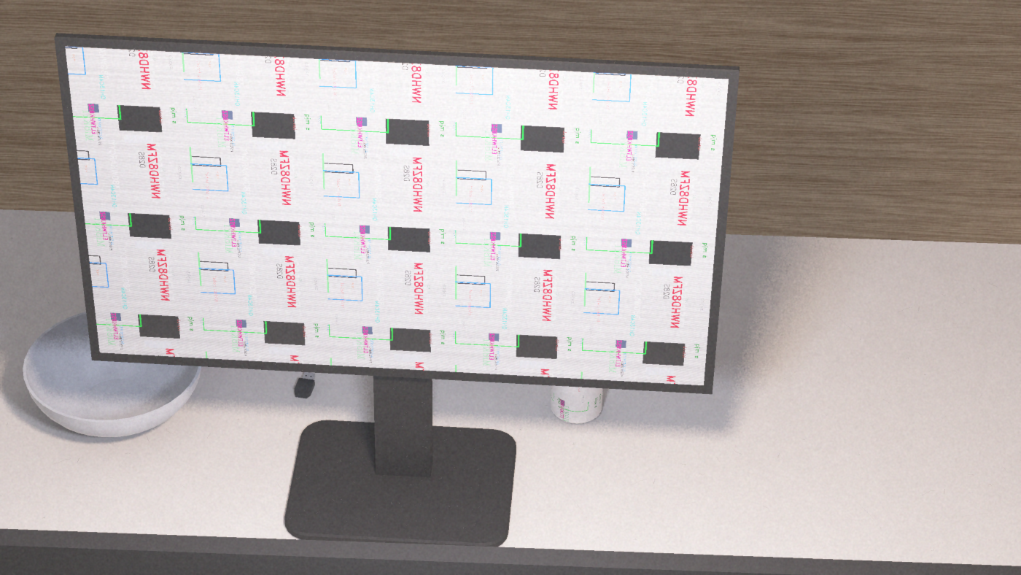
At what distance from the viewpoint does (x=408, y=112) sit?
88.54 inches

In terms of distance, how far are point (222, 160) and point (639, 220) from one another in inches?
14.99

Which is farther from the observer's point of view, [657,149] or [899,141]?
[899,141]

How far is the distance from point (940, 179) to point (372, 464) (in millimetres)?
1970

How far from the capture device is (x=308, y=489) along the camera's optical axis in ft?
8.268

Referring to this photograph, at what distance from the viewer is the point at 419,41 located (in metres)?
4.591

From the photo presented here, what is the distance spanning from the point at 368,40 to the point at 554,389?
2087 mm

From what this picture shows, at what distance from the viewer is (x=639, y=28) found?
4.635m

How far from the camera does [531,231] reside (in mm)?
2323

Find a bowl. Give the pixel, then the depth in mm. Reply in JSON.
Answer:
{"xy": [101, 384], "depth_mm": 2648}

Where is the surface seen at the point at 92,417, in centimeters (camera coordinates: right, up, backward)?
(-42.9, -13.4, -260.8)

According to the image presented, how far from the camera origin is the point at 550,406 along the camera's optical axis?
2627 mm

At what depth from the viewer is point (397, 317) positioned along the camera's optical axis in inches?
94.36

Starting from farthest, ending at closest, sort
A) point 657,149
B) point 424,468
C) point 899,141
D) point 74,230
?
point 899,141, point 74,230, point 424,468, point 657,149

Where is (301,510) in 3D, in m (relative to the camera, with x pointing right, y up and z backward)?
(-0.205, -0.219, -2.496)

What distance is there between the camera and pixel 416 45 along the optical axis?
4580mm

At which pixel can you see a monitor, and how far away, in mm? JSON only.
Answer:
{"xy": [400, 241], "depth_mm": 2340}

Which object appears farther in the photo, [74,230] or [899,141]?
[899,141]

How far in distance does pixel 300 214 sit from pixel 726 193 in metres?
0.389
